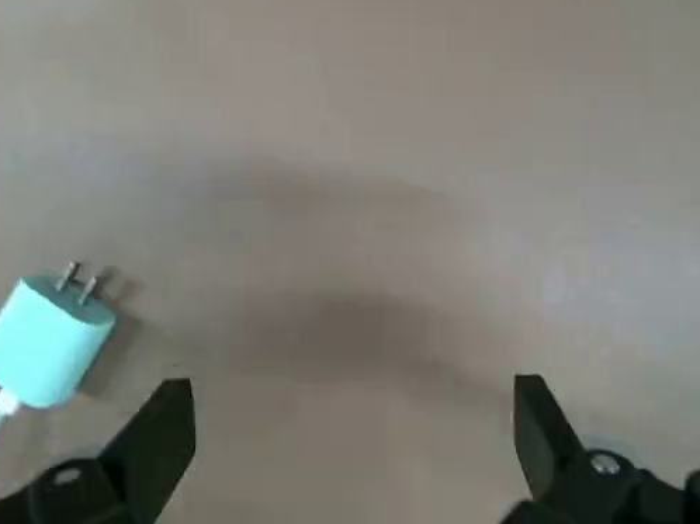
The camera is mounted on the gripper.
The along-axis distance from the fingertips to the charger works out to 0.08 m.
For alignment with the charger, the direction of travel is left.
